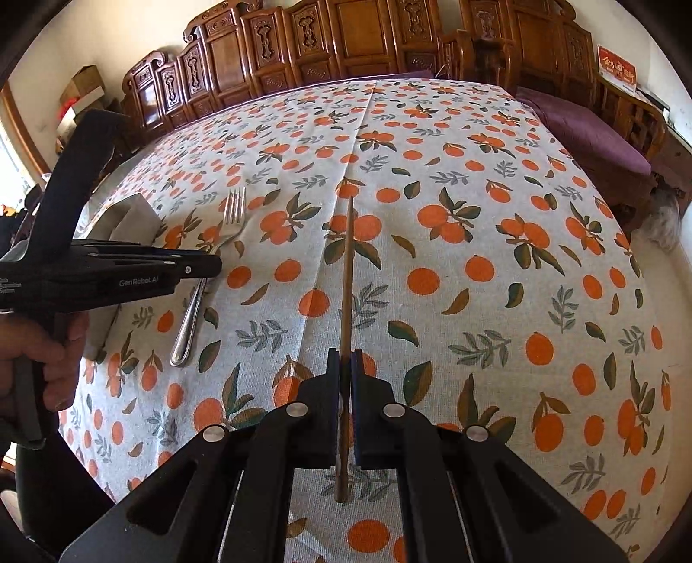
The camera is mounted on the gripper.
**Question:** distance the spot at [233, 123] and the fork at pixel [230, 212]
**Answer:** Somewhere around 38.0 centimetres.

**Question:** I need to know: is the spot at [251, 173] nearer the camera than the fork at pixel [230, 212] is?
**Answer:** no

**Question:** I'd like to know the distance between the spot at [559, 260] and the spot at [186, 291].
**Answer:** About 30.9 centimetres apart.

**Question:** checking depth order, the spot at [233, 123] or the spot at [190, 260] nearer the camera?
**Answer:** The closer one is the spot at [190, 260].

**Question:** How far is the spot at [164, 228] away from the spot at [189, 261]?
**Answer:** Around 17.0 centimetres.

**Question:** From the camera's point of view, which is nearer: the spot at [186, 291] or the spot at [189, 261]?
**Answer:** It looks like the spot at [189, 261] is nearer.

